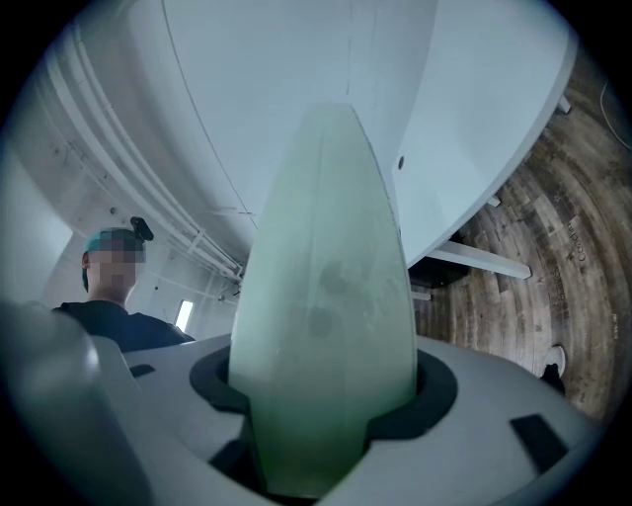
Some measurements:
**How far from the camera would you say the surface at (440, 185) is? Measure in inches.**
~12.7 inches.

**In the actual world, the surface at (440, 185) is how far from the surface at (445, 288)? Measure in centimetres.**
~113.6 centimetres.

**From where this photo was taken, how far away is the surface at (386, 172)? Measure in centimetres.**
~93.3 centimetres.

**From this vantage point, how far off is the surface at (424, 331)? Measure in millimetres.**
~1138 millimetres.

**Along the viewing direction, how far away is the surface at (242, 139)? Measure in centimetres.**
~86.4 centimetres.

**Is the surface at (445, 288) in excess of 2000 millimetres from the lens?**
No.

